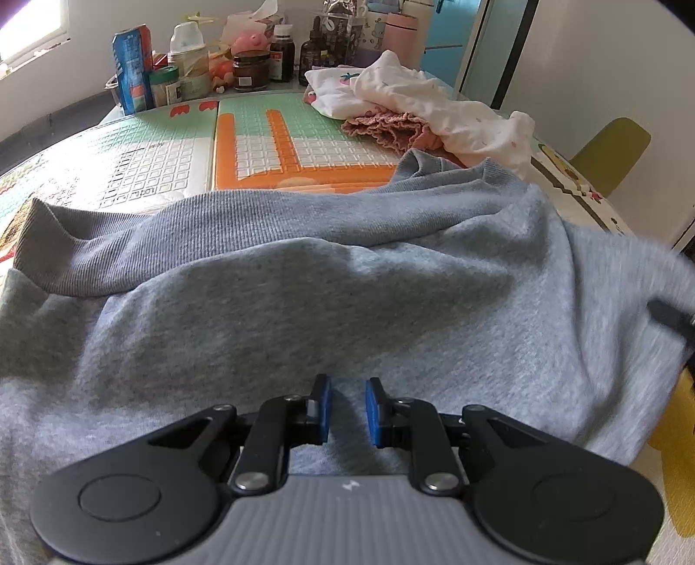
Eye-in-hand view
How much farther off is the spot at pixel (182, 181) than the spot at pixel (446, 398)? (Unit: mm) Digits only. 139
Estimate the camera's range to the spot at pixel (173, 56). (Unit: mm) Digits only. 391
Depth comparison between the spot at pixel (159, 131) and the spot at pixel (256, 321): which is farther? spot at pixel (159, 131)
